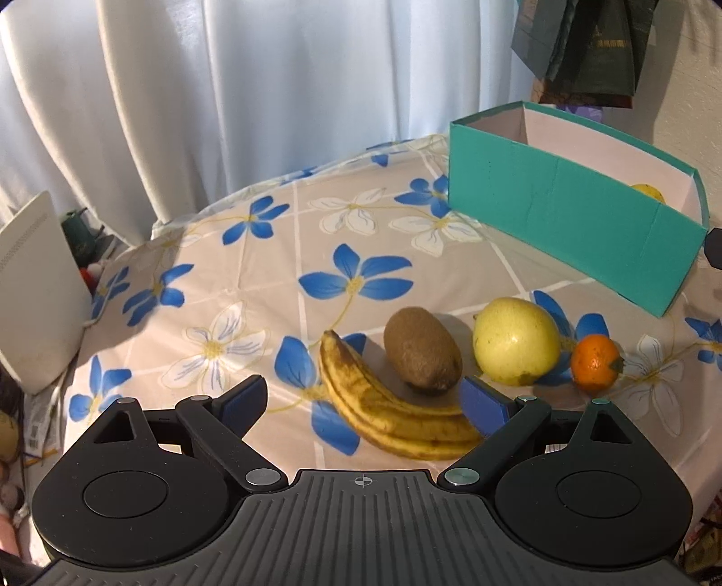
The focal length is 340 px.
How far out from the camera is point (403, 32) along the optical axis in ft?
1.461

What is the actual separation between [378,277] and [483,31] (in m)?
0.539

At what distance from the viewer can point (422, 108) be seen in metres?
0.557

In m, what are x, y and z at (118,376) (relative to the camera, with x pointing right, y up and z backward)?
(-0.244, -0.079, -0.268)

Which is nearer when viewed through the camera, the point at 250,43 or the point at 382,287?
the point at 382,287

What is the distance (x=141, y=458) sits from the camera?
0.186 feet

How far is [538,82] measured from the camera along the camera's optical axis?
15.88 inches

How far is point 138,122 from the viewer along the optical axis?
35.4 centimetres

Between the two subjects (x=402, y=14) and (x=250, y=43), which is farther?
(x=402, y=14)

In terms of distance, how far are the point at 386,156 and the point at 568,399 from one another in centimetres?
41.8

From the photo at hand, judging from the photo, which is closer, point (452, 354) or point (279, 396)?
point (452, 354)

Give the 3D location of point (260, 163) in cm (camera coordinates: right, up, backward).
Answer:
(-17.0, 22.5, -52.0)

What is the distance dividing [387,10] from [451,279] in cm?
46.6

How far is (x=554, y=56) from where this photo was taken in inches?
12.85

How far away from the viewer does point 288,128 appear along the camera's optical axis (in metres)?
0.503

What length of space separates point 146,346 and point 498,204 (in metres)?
0.398

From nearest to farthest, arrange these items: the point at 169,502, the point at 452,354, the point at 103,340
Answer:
the point at 169,502 < the point at 452,354 < the point at 103,340

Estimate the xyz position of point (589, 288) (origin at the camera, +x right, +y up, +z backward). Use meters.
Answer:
(0.224, 0.009, -0.277)

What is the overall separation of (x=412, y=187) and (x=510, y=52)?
0.411 meters

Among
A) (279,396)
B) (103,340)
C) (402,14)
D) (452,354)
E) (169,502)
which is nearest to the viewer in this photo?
(169,502)

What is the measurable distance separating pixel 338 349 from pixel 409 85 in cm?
52.4

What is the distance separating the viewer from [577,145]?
1.242 feet

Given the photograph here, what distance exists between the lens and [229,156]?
18.83 inches
